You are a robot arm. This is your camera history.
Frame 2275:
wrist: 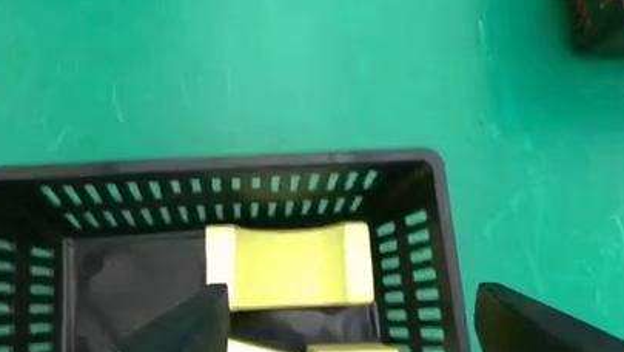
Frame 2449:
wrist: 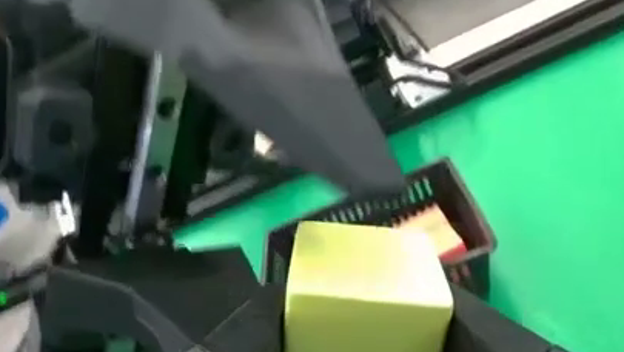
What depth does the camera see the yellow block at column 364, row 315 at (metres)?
The yellow block at column 364, row 315 sits about 0.081 m away.
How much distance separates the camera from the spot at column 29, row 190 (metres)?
Its depth is about 0.129 m.
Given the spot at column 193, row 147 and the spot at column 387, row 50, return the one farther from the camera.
The spot at column 387, row 50 is deeper.
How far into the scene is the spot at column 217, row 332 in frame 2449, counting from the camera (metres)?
I'd estimate 0.077 m.
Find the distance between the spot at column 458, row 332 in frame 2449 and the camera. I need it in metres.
About 0.082 m from the camera.
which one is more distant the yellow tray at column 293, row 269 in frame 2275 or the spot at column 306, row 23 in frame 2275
The spot at column 306, row 23 in frame 2275.
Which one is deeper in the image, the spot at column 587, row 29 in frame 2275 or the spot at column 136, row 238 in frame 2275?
The spot at column 587, row 29 in frame 2275 is the farther one.
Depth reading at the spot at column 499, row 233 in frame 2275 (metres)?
The camera is 0.212 m from the spot at column 499, row 233 in frame 2275.
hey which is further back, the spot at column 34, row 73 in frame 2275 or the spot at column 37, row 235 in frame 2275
I think the spot at column 34, row 73 in frame 2275.
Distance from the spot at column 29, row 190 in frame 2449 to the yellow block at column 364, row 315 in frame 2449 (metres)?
About 0.097 m.
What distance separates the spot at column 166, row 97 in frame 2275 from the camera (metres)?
I'd say 0.211 m.
